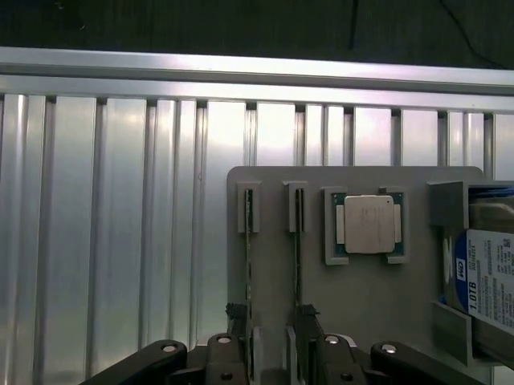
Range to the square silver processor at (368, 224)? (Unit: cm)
Roughly 23.3 cm
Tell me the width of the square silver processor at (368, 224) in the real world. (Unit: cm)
Roughly 3.8 cm
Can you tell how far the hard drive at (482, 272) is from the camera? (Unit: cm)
Roughly 20.4 cm
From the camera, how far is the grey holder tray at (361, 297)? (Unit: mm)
Roughly 245 mm
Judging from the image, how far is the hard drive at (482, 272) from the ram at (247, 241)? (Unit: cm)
Roughly 15.6 cm
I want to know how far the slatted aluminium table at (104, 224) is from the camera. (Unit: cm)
Roughly 24.7 cm
